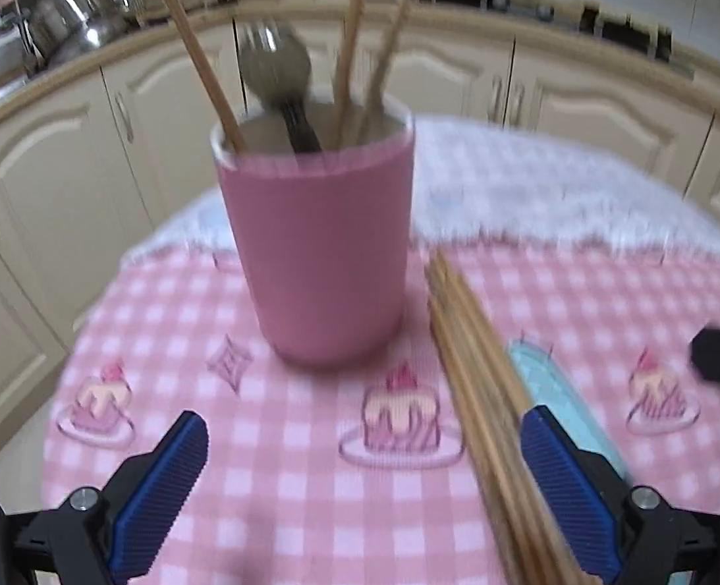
**please estimate depth for the spot at 358,231
Measure in centimetres. Number only.**
14.5

**Distance from the spot at 434,17 to the spot at 482,217 in centimetres? Number only.**
65.1

**Depth to the spot at 566,527, please. Measure in centimetres. Number only.**
7.6

